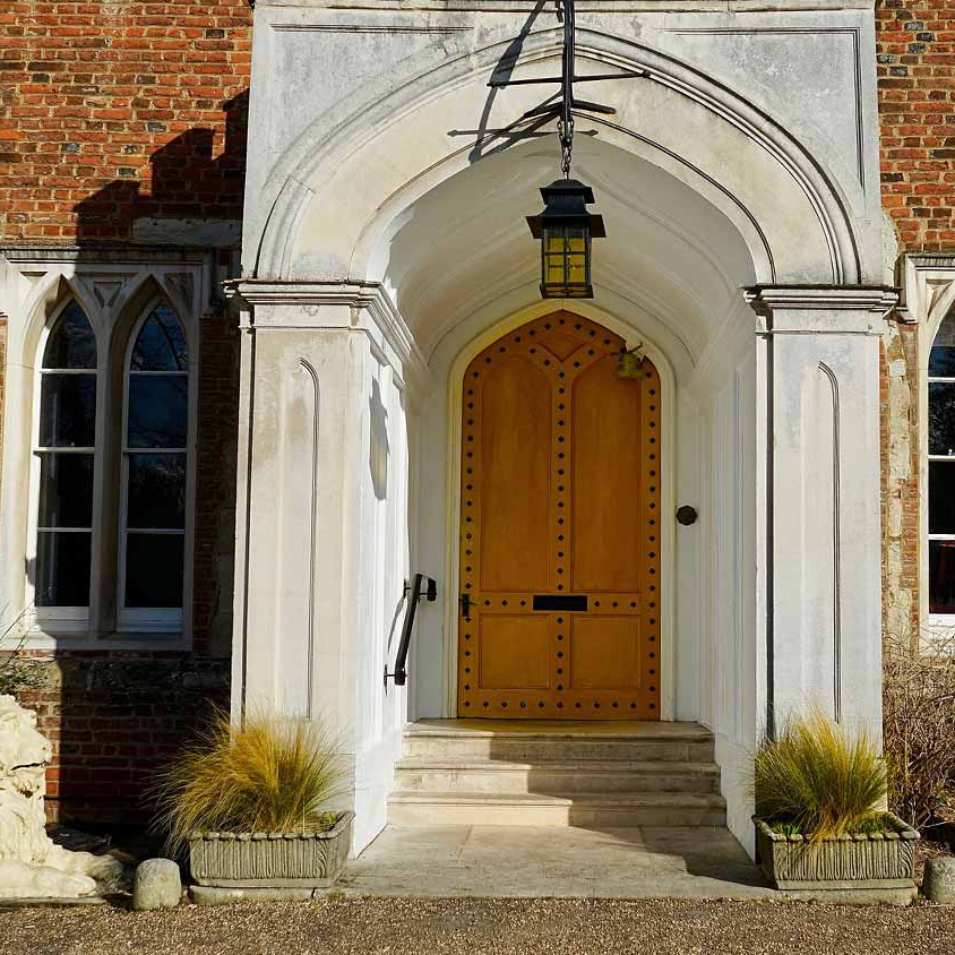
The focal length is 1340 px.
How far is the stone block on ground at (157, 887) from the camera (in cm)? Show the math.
Edge pixels: (157, 858), (157, 909)
Real size ≈ 23.9 cm
Apparent size = 909 − 858 = 51 px
Depth = focal length × real size ÷ apparent size = 1340 × 23.9 ÷ 51 = 628.0 cm
